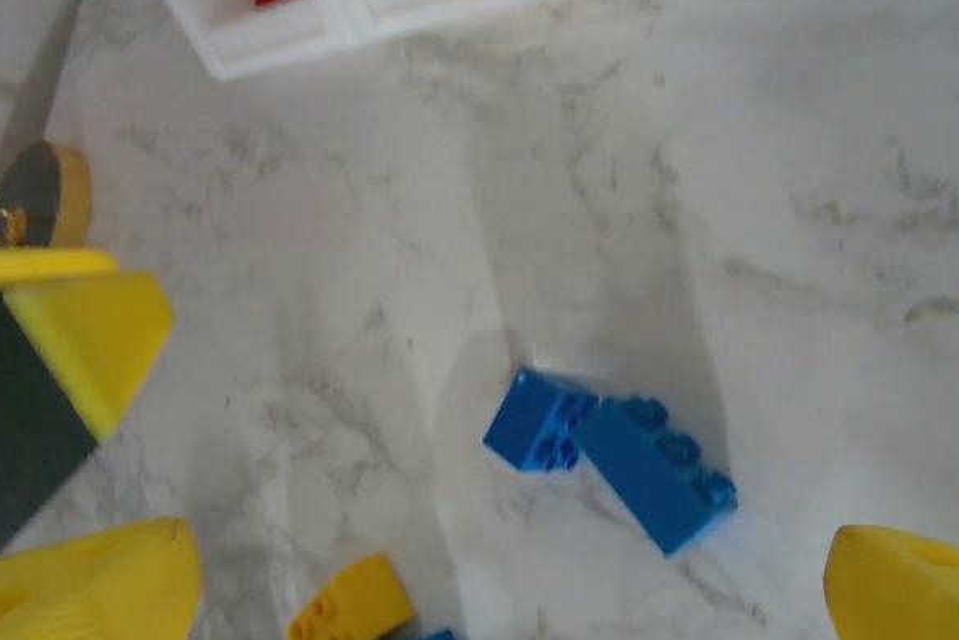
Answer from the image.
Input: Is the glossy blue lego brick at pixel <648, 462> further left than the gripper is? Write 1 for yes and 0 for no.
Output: 0
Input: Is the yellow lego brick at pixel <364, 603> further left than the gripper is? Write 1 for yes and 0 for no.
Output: 1
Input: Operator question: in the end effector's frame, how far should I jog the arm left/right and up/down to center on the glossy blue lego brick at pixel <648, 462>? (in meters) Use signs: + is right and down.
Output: (0.040, 0.051)
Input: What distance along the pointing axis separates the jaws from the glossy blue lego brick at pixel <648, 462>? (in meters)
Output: 0.087
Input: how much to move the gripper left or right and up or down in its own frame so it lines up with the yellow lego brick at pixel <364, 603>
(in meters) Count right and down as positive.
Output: (-0.062, 0.149)
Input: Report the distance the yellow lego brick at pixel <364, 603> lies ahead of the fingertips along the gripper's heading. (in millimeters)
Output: 119
